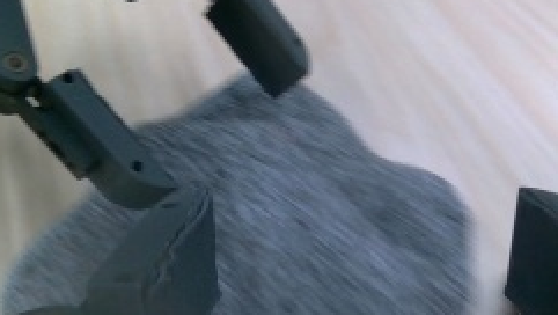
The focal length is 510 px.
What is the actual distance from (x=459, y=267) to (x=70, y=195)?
0.552 ft

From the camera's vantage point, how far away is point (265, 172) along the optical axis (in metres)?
0.213

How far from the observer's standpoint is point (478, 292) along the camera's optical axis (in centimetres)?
18.3

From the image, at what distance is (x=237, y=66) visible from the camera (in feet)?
0.900

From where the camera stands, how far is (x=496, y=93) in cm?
24.5

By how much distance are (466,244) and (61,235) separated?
0.158 meters

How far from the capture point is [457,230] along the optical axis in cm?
19.2

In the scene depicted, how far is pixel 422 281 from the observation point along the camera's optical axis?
0.178m

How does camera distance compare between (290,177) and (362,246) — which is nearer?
(362,246)

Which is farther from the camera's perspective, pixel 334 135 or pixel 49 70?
pixel 49 70

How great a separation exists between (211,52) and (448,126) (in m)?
0.133

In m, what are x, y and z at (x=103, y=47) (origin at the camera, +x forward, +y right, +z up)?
(0.294, -0.097, 0.061)

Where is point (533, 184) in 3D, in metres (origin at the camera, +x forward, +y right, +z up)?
(0.211, 0.111, -0.012)

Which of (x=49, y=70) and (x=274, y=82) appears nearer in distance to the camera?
(x=274, y=82)

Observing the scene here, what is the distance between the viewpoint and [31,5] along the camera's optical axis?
0.324 meters

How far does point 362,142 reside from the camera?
230 millimetres

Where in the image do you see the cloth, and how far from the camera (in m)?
(295, 251), 0.187 m
